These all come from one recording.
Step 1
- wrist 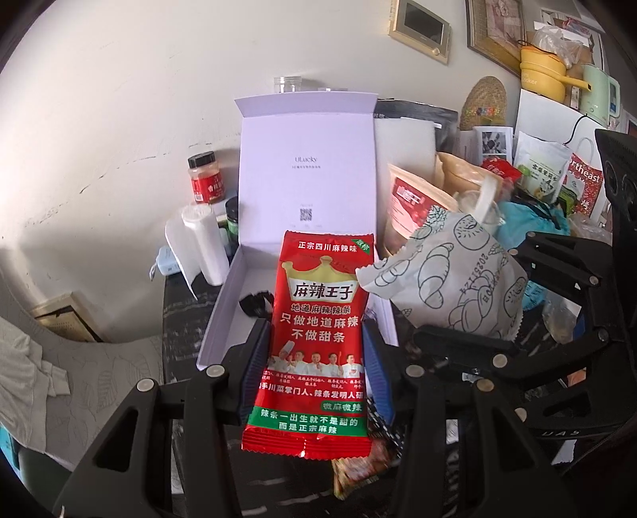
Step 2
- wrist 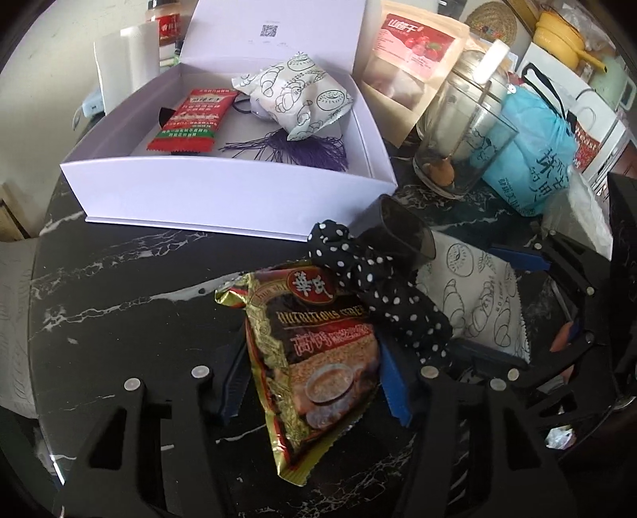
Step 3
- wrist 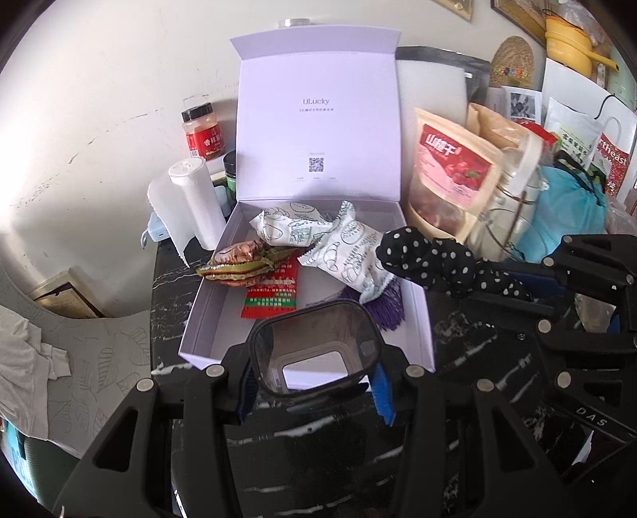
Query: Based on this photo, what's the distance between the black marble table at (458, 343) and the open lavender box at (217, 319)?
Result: about 28.5 centimetres
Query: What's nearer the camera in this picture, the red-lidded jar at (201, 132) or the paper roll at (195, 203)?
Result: the paper roll
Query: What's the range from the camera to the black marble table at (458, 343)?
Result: about 23.9 centimetres
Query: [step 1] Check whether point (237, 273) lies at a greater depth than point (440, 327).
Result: yes
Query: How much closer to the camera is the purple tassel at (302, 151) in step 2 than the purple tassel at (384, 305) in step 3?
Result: 6.0 centimetres
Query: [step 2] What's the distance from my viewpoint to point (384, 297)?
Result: about 10.3 centimetres
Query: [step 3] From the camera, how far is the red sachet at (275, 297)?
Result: about 26.1 centimetres
